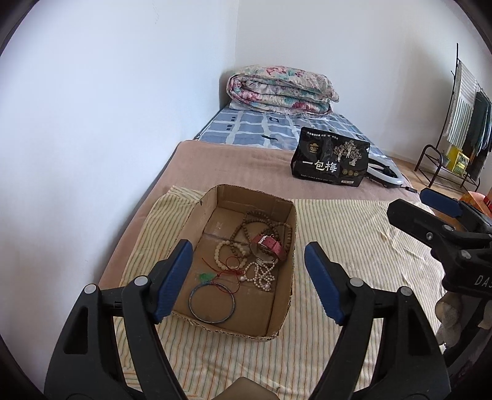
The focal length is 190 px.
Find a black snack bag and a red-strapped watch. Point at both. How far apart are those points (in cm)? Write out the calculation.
Black snack bag: pixel (330, 157), depth ≈ 50.9 cm
Red-strapped watch: pixel (263, 241), depth ≈ 29.0 cm
Offset in the image plane ≈ 28.2 cm
Depth offset = 50.9 - 29.0 = 21.9 cm
Distance = sqrt(offset in the image plane^2 + depth offset^2) = sqrt(28.2^2 + 21.9^2) = 35.7 cm
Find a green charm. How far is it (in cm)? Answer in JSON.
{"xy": [204, 277], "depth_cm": 28.4}
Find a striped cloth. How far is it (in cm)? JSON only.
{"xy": [354, 232], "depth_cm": 38.8}
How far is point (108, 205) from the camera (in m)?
0.306
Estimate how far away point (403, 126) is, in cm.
144.3
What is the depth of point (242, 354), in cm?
19.5
